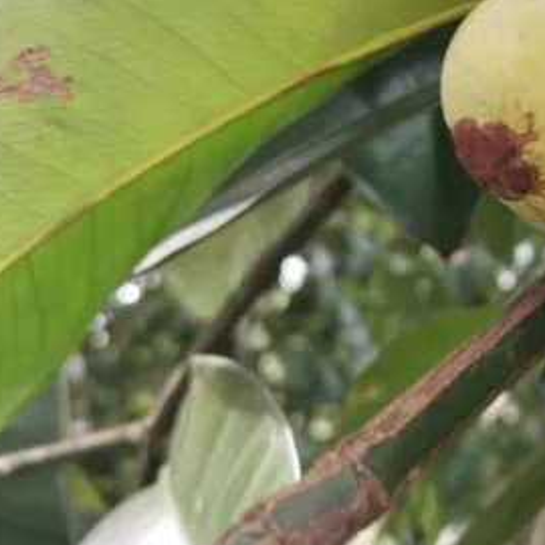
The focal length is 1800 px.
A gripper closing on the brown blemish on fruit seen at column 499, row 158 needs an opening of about 1.6 cm.
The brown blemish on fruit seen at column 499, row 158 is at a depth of 31.4 cm.
